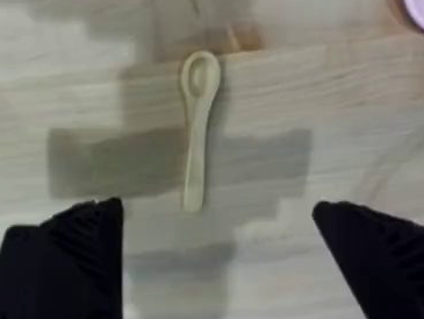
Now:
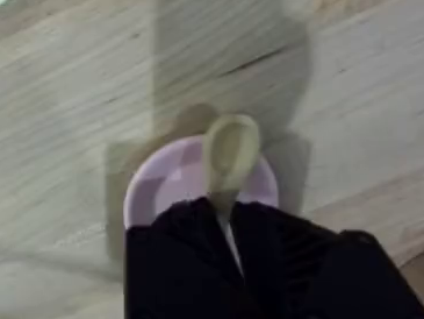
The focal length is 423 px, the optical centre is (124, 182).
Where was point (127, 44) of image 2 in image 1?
out of view
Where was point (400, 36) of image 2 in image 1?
out of view
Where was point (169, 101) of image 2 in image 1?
out of view
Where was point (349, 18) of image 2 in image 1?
out of view
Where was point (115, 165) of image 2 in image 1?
out of view
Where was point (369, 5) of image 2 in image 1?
out of view
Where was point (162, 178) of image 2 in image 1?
out of view
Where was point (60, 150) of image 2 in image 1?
out of view
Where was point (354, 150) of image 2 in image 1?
out of view
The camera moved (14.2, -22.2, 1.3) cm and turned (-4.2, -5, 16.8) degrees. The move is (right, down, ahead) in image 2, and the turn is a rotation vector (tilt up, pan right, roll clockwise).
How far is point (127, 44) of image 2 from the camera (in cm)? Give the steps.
Match in image 1: out of view, so can't triangulate
Depth by eye ~ 19.5 cm
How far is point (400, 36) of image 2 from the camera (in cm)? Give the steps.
Match in image 1: out of view, so can't triangulate
Depth by eye ~ 20.2 cm
